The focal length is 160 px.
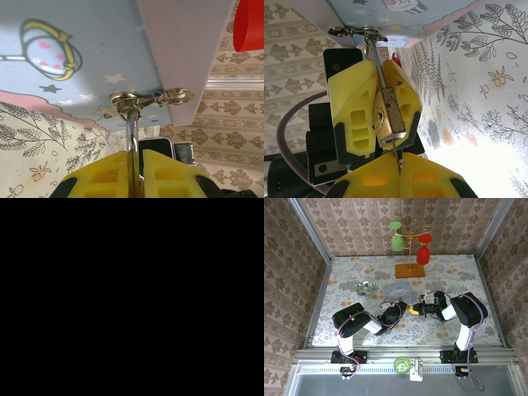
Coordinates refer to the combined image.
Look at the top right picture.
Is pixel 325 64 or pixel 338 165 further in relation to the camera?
pixel 325 64

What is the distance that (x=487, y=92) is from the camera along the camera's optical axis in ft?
0.361

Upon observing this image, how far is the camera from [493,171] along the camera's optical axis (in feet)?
0.401

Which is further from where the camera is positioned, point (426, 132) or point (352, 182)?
point (426, 132)

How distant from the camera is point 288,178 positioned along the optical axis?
17.3 centimetres

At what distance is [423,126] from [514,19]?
0.254 m

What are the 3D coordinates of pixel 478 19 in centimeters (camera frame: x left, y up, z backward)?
(-5.3, 5.2, -10.4)

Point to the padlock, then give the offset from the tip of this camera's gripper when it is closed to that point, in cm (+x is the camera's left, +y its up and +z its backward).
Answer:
[390, 117], offset (0.5, 2.6, 1.4)

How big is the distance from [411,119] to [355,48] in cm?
11.1

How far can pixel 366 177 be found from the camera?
0.225ft

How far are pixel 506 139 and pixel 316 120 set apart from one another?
0.146 metres

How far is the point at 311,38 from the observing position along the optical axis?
25.16 inches

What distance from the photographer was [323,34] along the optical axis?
0.642 meters

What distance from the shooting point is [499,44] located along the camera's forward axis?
91 millimetres

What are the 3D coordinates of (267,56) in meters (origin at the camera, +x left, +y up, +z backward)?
(0.513, 0.169, -0.632)

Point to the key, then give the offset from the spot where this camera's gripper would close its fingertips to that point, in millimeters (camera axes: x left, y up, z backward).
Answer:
(395,152), offset (2, 7, 7)

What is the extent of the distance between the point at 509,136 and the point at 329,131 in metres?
0.136

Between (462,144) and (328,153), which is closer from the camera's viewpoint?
(328,153)

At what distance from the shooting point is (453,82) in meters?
0.156
